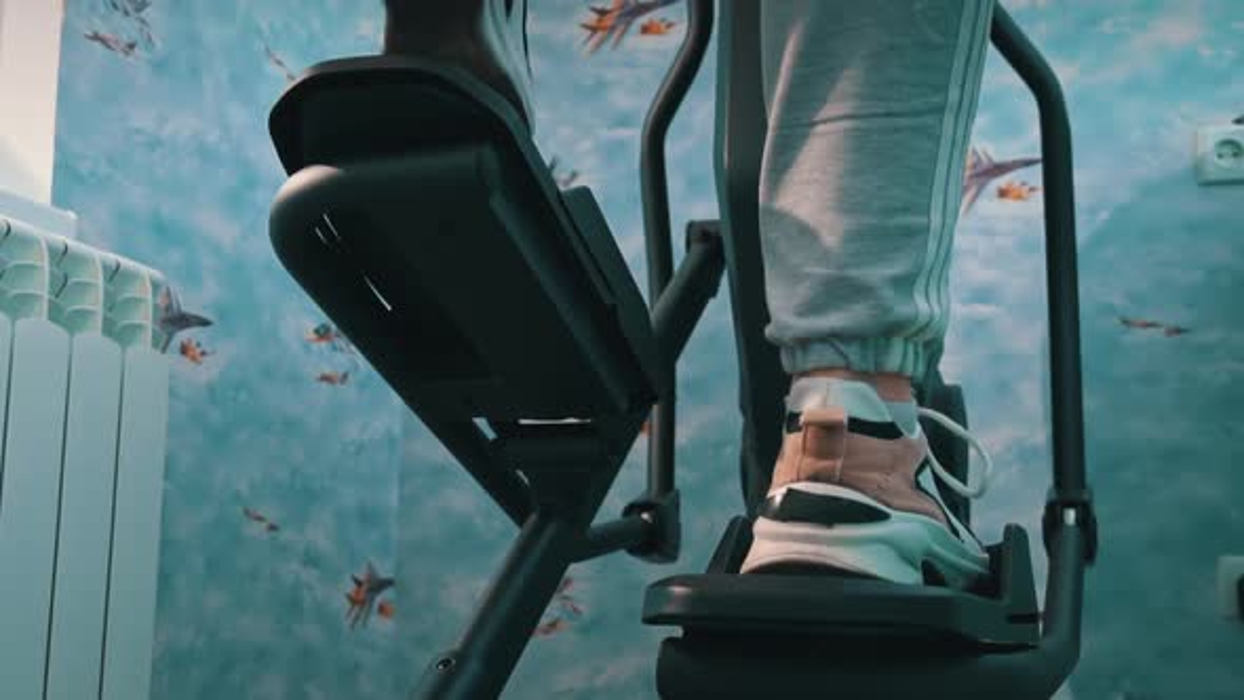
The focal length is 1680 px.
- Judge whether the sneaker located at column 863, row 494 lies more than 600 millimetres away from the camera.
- Yes.
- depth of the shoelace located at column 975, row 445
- 1169 millimetres.
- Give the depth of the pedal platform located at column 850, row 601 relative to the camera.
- 941 millimetres.
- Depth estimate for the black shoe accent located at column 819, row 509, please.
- 998 millimetres.
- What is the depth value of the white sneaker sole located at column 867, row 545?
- 987 millimetres.
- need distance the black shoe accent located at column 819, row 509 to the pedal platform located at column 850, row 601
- 75 millimetres.
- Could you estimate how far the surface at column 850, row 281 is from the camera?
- 1041 millimetres.
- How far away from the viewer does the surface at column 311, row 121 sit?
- 1101 millimetres.
